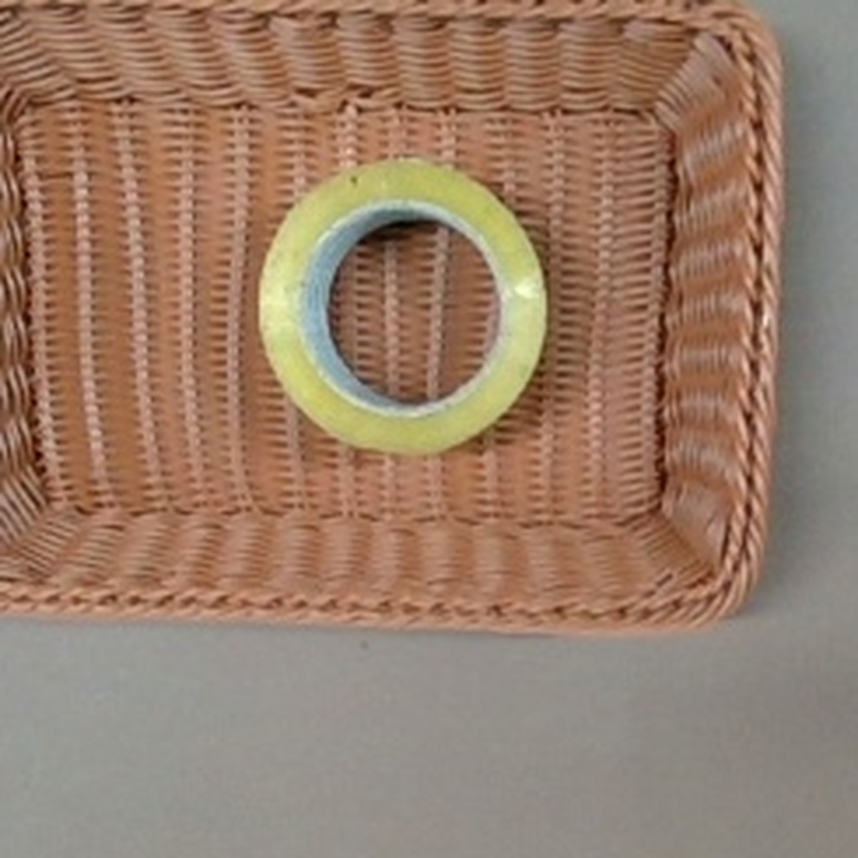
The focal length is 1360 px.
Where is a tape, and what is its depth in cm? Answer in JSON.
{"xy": [404, 190], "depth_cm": 53.4}
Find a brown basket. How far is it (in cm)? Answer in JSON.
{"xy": [99, 138], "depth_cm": 56.4}
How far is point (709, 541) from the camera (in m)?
0.557
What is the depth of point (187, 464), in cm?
59.1
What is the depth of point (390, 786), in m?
0.621
